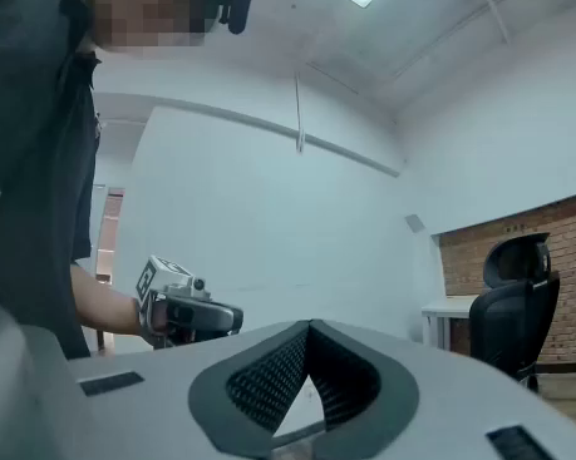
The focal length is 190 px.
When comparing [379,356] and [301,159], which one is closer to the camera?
[379,356]

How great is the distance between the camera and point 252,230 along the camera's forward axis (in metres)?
1.125

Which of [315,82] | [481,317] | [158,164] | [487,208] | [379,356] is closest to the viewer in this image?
[379,356]

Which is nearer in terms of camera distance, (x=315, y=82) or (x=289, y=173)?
(x=289, y=173)

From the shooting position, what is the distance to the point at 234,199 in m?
1.112

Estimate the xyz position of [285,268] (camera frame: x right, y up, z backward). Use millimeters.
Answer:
(-18, -239, -1158)

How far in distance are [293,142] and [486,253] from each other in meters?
2.027

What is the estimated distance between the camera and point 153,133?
975mm

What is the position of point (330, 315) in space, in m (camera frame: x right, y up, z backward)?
(0.282, -0.587, -1.206)

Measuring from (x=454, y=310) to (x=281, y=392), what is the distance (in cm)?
163.9

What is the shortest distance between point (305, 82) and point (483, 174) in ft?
6.292

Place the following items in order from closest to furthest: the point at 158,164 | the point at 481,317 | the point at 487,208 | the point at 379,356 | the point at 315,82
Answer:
the point at 379,356
the point at 481,317
the point at 158,164
the point at 487,208
the point at 315,82

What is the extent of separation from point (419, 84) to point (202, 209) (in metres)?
2.644

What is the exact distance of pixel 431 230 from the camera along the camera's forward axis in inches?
65.48

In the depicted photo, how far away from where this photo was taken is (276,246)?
1.166 m

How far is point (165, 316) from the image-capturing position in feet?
0.705

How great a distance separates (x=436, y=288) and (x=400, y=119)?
215.0 cm

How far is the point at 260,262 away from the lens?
1.102 metres

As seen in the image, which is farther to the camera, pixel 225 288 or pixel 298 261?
pixel 298 261

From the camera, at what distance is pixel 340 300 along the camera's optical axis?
4.151 ft

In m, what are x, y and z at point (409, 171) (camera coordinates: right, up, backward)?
(1.428, 0.717, -1.921)

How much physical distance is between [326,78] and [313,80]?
10.26 inches

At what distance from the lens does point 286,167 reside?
1313 mm
